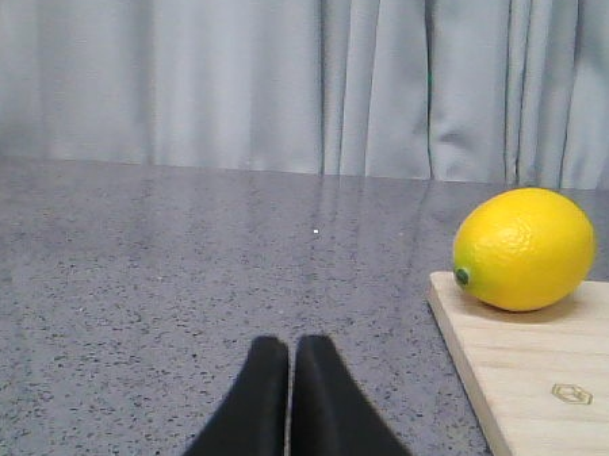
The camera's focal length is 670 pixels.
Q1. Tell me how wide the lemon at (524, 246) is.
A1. approx. 7.8 centimetres

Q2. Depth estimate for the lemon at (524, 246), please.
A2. approx. 35.0 centimetres

